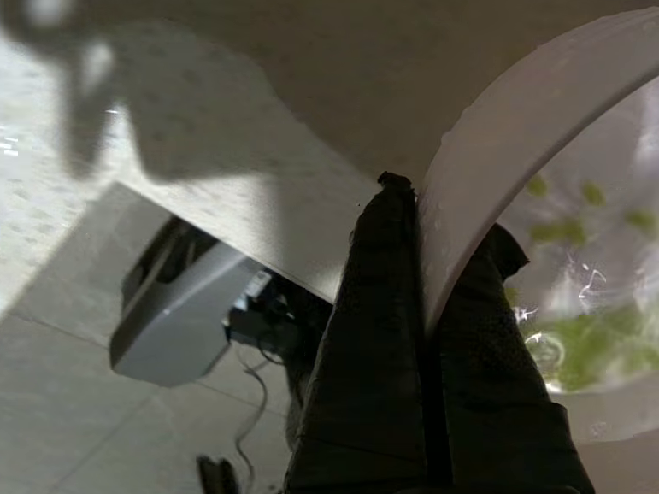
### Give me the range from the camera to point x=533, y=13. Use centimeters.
14.9cm.

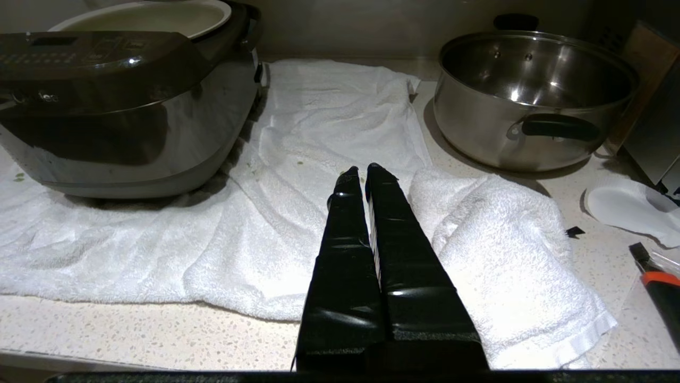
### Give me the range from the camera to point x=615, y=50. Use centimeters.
52.3cm.

